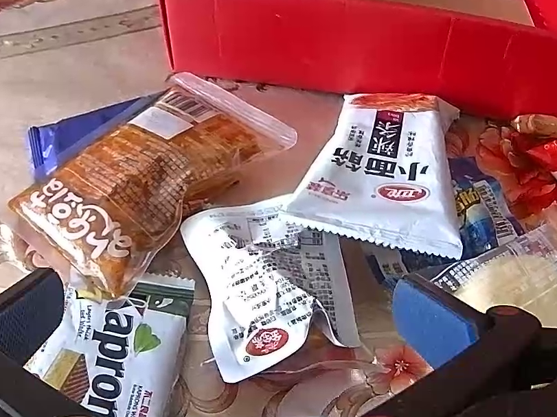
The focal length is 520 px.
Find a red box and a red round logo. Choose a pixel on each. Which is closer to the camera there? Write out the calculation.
Red box: pixel (246, 8), depth ≈ 27.8 cm
Red round logo: pixel (269, 339), depth ≈ 17.6 cm
Comparison: 17.6 < 27.8
Closer to the camera: red round logo
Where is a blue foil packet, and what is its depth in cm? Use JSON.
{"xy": [52, 145], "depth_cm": 27.5}
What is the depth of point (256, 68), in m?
0.307
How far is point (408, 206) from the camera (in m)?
0.202
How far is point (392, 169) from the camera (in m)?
0.225
